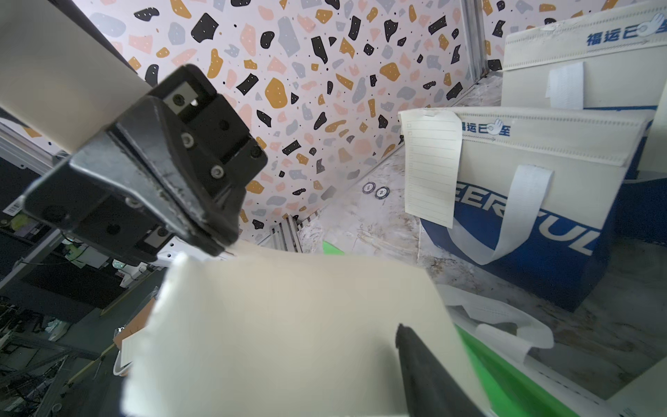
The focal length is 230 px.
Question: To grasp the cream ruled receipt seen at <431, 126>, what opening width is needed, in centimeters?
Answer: 6.6

